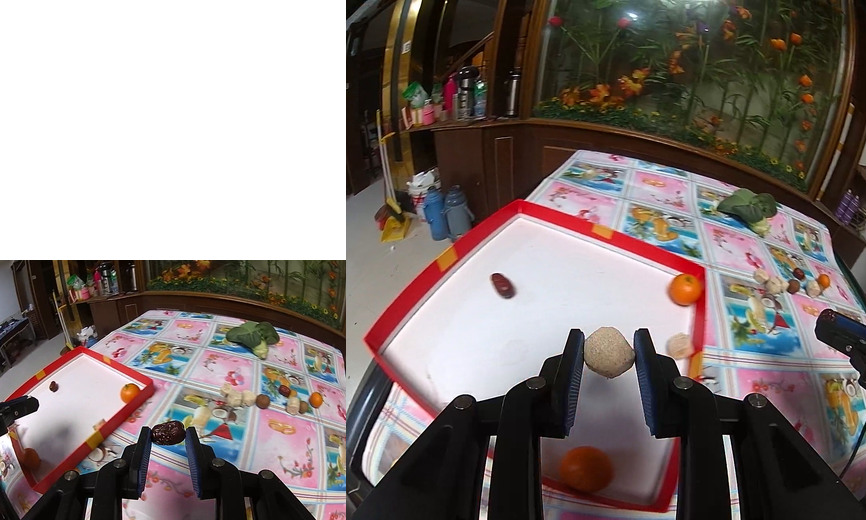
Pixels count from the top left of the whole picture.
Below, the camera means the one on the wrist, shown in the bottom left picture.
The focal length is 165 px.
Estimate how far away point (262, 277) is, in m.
0.86
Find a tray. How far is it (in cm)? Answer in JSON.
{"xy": [98, 437], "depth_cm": 21.1}
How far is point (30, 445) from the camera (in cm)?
21.2
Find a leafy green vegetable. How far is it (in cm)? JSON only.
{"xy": [254, 335], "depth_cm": 35.5}
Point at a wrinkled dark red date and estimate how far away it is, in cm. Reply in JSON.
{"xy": [168, 435], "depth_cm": 11.6}
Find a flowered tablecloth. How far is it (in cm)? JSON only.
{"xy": [267, 448], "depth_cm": 19.5}
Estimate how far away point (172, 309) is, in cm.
129.4
